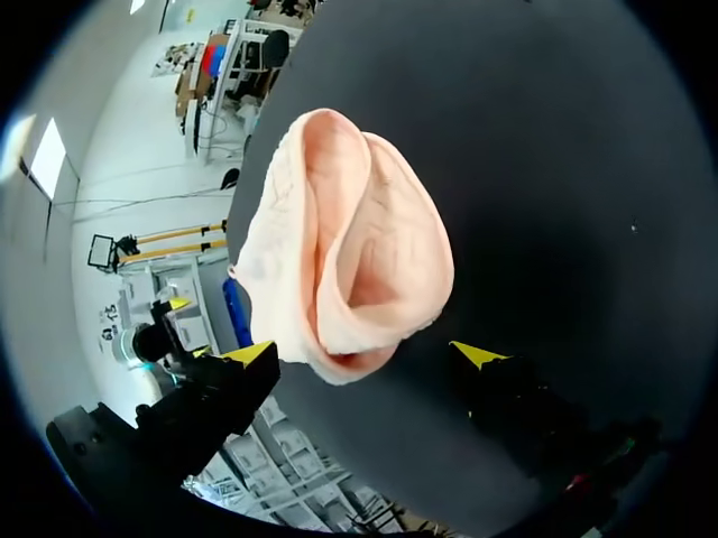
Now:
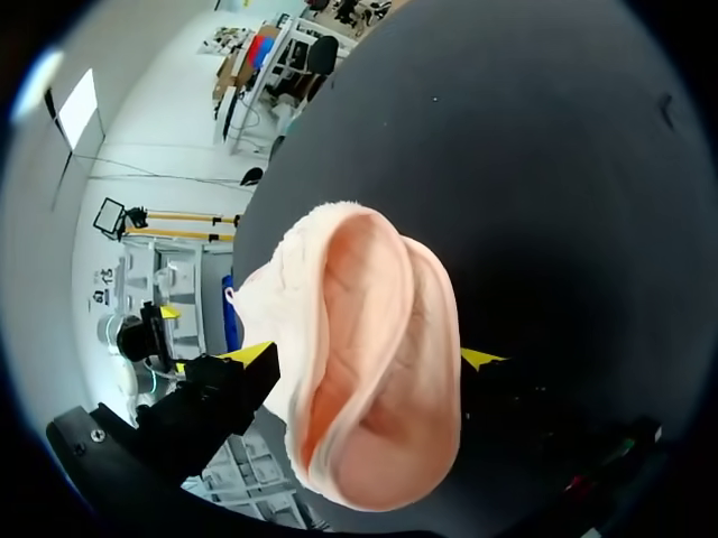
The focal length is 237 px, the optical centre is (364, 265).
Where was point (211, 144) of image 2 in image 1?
[184, 159]
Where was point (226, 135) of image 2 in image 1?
[196, 147]
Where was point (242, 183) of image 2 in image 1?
[222, 187]
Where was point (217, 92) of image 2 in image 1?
[179, 109]
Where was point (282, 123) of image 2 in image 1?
[248, 124]
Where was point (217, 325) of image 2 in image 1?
[227, 332]
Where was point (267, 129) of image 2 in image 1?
[235, 133]
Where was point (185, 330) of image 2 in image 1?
[197, 341]
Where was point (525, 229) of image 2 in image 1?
[437, 101]
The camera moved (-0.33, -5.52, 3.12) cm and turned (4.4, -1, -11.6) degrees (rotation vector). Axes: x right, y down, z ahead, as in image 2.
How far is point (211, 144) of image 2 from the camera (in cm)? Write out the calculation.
Same point in image 1: (184, 159)
Lens distortion: too large to triangulate
Estimated depth ≈ 199.5 cm
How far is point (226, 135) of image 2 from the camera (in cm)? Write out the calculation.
Same point in image 1: (196, 147)
Lens distortion: too large to triangulate
Estimated depth ≈ 176.3 cm
